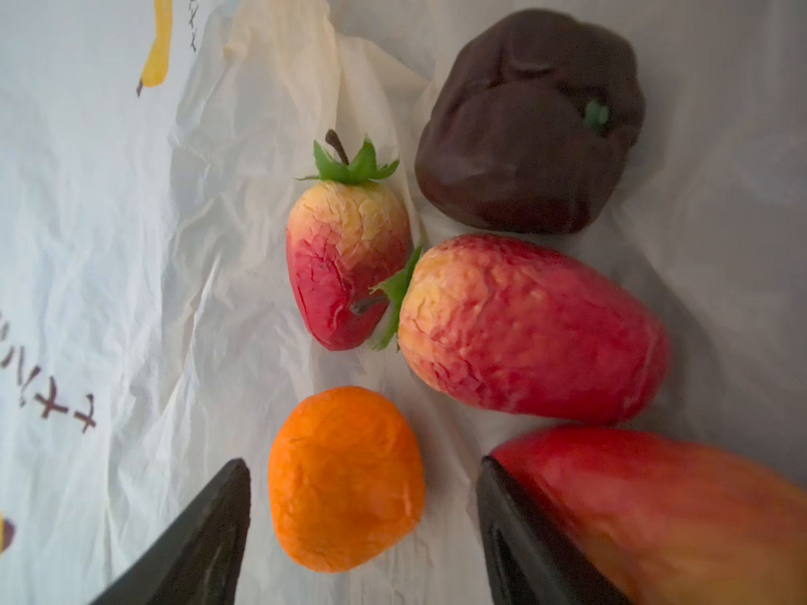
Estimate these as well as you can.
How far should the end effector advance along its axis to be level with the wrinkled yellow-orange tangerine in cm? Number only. 1.4
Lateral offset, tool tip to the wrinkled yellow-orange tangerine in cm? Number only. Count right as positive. -0.6
